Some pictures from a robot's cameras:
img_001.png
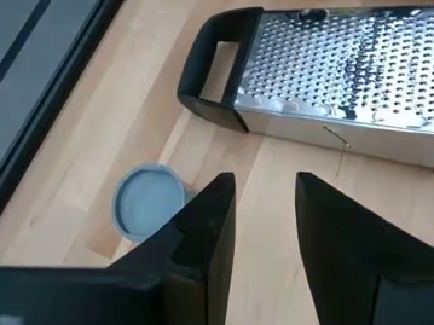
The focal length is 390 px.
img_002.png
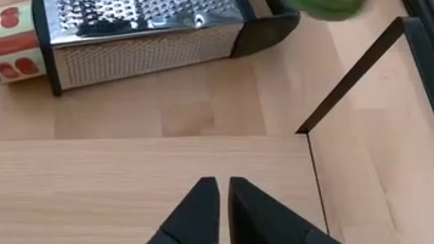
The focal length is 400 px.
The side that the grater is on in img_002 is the left.
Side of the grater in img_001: right.
